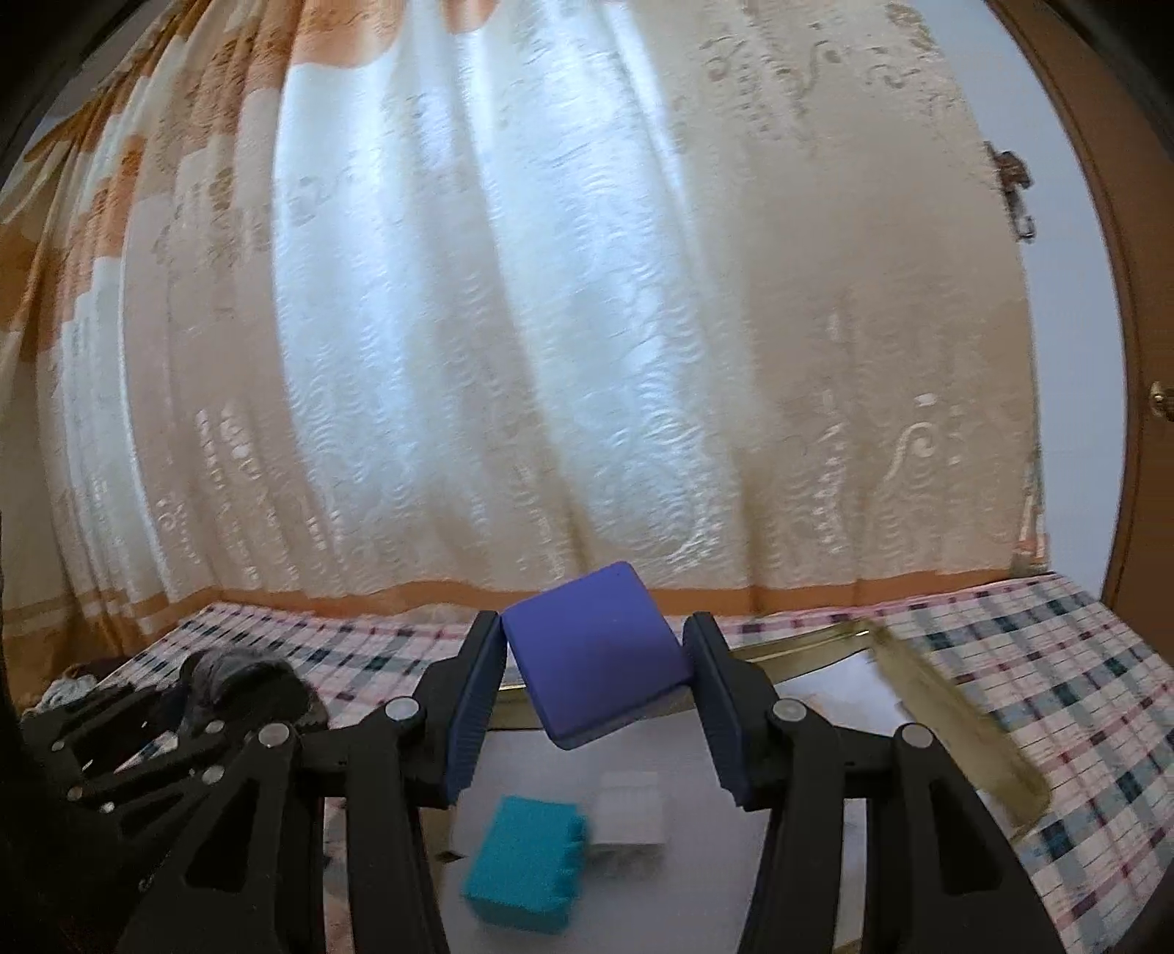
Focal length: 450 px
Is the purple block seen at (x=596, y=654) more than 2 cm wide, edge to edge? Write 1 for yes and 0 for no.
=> 1
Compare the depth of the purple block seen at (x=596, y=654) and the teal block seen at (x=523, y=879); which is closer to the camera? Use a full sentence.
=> Between the purple block seen at (x=596, y=654) and the teal block seen at (x=523, y=879), the lens is nearest to the purple block.
